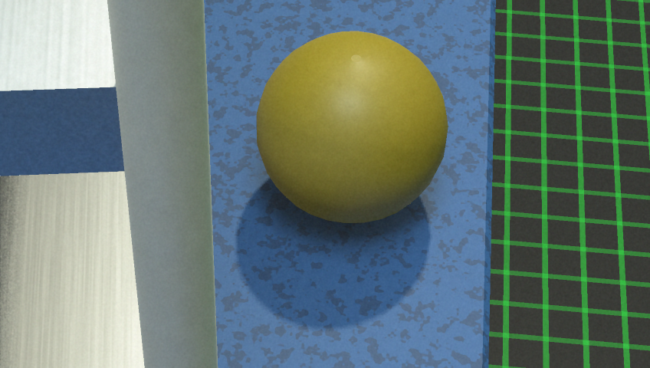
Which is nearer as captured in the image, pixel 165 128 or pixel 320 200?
pixel 165 128

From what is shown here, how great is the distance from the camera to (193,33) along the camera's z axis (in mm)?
191

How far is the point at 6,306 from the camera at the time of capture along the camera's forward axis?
41.9cm

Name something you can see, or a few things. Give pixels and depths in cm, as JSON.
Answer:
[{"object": "ball", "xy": [352, 127], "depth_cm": 42.3}]

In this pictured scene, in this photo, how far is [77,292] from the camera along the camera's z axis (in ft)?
1.388

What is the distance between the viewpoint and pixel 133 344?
0.412 meters

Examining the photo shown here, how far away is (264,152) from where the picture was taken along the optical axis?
443 mm

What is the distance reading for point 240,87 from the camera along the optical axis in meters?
0.502

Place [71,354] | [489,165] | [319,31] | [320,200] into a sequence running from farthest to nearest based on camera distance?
1. [319,31]
2. [489,165]
3. [320,200]
4. [71,354]

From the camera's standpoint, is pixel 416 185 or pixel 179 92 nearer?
pixel 179 92

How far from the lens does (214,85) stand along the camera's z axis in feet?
1.646

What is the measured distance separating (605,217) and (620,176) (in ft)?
0.197

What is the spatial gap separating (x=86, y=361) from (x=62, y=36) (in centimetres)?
21.2

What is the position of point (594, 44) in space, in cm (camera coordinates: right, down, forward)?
(30.4, -15.8, 171.9)

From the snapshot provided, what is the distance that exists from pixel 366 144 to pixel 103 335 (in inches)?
3.52

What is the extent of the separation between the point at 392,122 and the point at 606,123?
1.246 meters

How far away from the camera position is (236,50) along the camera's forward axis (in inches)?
20.19

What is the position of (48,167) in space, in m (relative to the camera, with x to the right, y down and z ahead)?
(-0.039, -0.002, 0.214)
